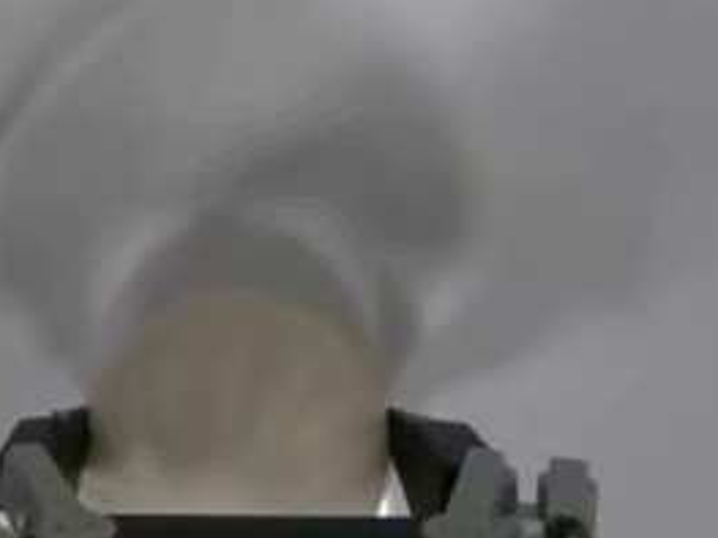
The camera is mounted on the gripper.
Query: Please estimate how far the spot at x=350, y=252 lies from the spot at x=337, y=15. Use cm.
Result: about 6.3 cm
Query: How far away does the spot at x=337, y=15 sit from the point where this was shot (cm)?
Result: about 23.6 cm
Query: Is the spot at x=653, y=340 less than 16 cm out from the lens? True or false?
Result: false
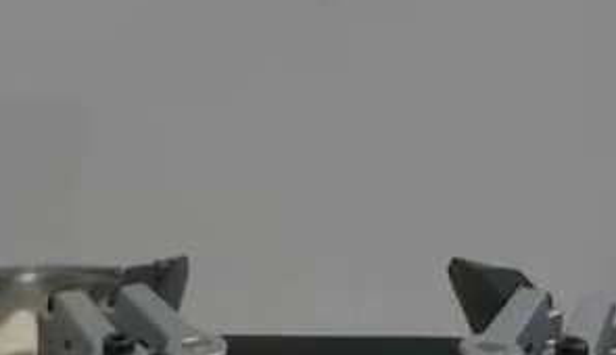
Query: Please estimate how far the spot at x=15, y=274 lies from the spot at x=186, y=247. Use cm.
Result: about 20.3 cm
Query: How far away does the spot at x=65, y=253 sit from the point where this was shot (cm)?
Result: about 72.7 cm
Query: Is the spot at x=550, y=168 less than 100 cm out from the lens? True or false?
Result: true
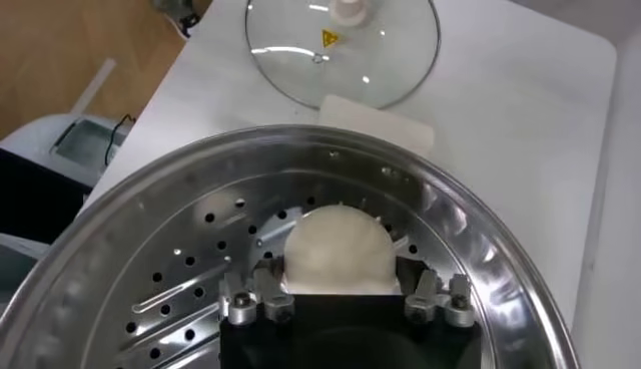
Query: Please estimate how far the spot at x=608, y=319 lies from the spot at x=9, y=145. Use cm.
Result: about 130.6 cm
Query: How far away does the spot at x=458, y=294 sit from the point where this was shot (cm)?
Result: about 15.7 cm
Query: Is the spot at x=460, y=99 less than 60 cm out from the lens? True or false?
Result: true
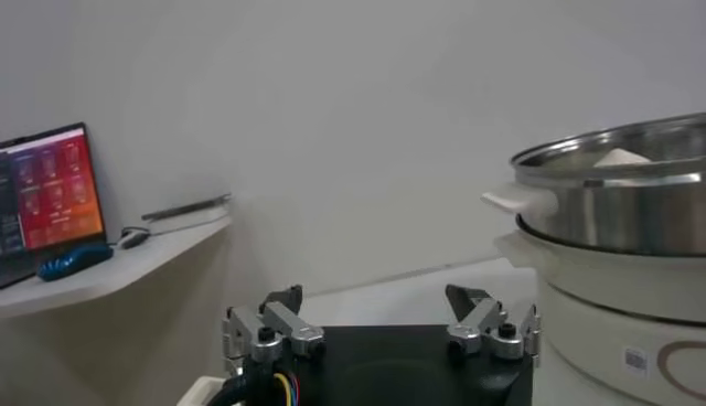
Query: Please estimate how far the spot at x=280, y=160 lies from the spot at x=392, y=224. Use cm.
Result: about 25.1 cm
Query: How far away does the spot at x=161, y=224 sit from the point where this was shot (cm)?
Result: about 68.4 cm
Query: Is the spot at x=456, y=257 less than 100 cm out from the lens? True or false?
Result: true
